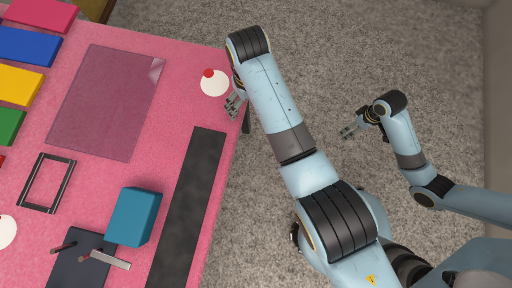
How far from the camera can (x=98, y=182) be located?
512 millimetres

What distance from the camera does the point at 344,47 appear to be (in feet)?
4.769

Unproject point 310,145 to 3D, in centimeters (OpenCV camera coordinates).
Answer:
(8.5, 0.2, 28.7)

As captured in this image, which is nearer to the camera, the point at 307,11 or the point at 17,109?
the point at 17,109

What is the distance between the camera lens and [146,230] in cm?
45.6

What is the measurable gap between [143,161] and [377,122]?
744 millimetres

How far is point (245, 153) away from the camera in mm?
1286

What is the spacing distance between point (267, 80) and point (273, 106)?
0.144 ft

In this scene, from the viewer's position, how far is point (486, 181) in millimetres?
1240

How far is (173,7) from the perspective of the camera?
1.523m

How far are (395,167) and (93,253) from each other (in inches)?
62.66

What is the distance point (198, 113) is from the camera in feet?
1.813

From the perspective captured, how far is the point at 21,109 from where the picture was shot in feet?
1.817

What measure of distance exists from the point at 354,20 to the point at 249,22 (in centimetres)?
86.3

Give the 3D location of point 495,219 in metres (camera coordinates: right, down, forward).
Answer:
(0.572, 0.180, 0.437)

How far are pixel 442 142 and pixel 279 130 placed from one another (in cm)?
164.4

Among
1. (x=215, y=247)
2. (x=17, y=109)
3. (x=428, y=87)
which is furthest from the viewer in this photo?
(x=428, y=87)

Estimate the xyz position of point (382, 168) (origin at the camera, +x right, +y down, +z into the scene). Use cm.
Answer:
(87.7, 17.0, 126.8)

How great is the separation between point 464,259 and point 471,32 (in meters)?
2.021

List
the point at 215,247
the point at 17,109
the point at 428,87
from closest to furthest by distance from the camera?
the point at 17,109
the point at 215,247
the point at 428,87

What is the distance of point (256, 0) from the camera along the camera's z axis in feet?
5.049

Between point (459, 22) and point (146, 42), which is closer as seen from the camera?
point (146, 42)
